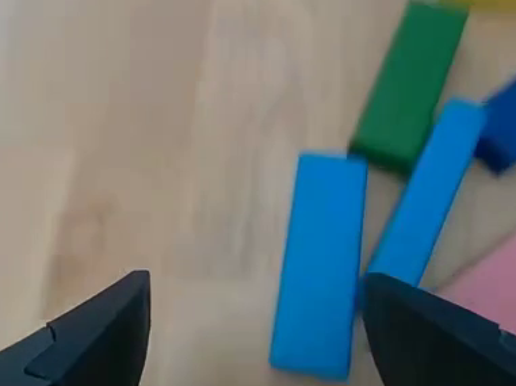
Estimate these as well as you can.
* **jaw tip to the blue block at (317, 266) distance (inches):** 1.6
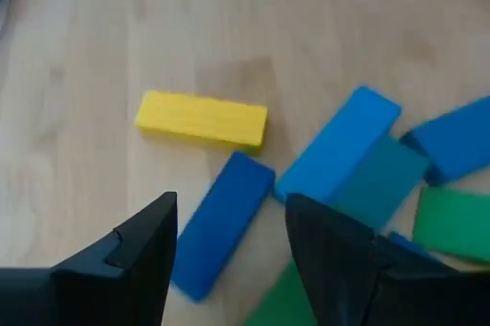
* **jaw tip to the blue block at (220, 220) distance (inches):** 1.6
